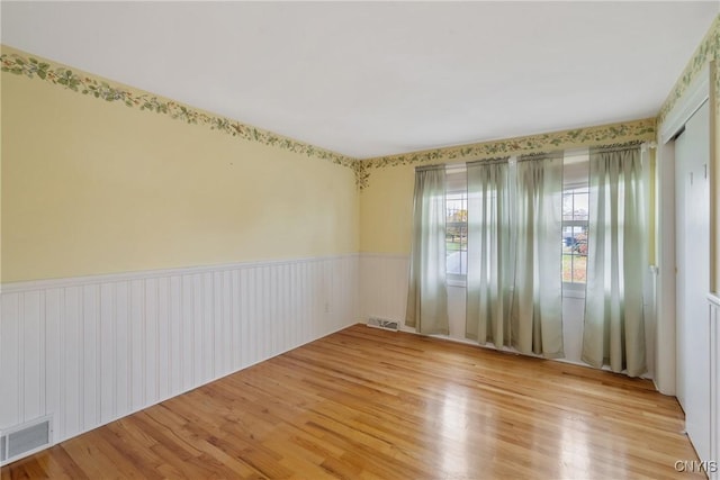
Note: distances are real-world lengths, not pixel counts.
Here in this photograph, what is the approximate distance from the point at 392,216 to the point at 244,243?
2.03 metres

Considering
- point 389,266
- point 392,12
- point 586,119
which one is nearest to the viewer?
point 392,12

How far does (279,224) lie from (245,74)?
5.47 ft

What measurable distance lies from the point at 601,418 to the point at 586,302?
1.17 meters

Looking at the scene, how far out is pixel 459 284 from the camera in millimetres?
3926

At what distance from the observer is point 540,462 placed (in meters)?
1.86

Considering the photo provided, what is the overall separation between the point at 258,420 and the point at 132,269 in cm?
141

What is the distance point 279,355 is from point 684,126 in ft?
12.6

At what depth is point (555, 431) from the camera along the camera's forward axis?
2145 mm

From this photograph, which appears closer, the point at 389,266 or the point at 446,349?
the point at 446,349

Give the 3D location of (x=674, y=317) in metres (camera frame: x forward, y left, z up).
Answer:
(2.51, -2.42, -0.60)

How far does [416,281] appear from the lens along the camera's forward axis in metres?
4.09

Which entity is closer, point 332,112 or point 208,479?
point 208,479

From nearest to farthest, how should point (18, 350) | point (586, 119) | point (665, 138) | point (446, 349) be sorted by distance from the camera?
point (18, 350)
point (665, 138)
point (586, 119)
point (446, 349)

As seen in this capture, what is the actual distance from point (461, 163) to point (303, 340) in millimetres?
2781

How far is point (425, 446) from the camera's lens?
6.52 ft

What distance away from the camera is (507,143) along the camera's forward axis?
3.56m

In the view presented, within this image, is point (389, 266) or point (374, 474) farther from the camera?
point (389, 266)

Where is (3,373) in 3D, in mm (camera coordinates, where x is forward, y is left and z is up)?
(1825, 1994, -750)

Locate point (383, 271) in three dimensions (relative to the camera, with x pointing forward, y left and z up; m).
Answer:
(4.51, -0.32, -0.44)

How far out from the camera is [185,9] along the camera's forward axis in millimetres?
1507

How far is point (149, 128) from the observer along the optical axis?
2428 mm

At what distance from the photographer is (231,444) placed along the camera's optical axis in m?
2.03
